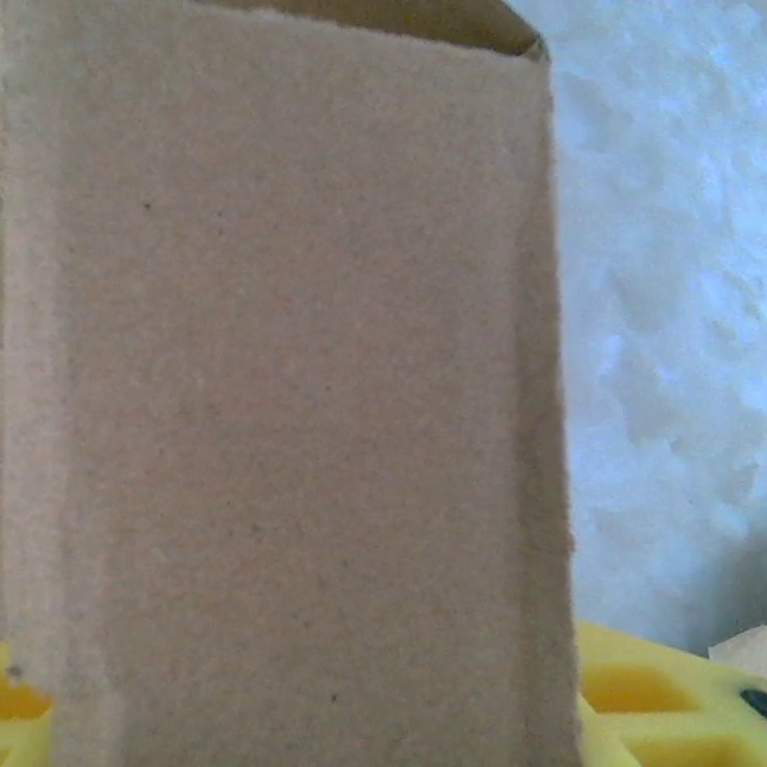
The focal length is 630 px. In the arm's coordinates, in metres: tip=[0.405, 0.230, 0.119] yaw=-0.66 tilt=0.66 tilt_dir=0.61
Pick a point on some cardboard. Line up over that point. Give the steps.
Cardboard: pixel (286, 526)
Spot straight below the gripper: (320, 627)
Gap right in the picture ≈ -0.013 m
Gap up in the picture ≈ 0.017 m
Picture right, in the arm's axes = (cos(yaw), sin(yaw)) = (cos(-0.66), sin(-0.66)) = (0.790, -0.613)
Picture up, in the arm's axes = (-sin(yaw), cos(yaw)) = (0.613, 0.790)
Move = gap right × picture right + gap up × picture up = -0.013 × (0.790, -0.613) + 0.017 × (0.613, 0.790) = (0.000, 0.021) m
Goal = tip + move = (0.405, 0.230) + (0.000, 0.021) = (0.405, 0.251) m
Distance to move = √(0.000² + 0.021²) = 0.021 m
Already lined up (within 0.02 m)? 0.021 ≥ 0.02, so no
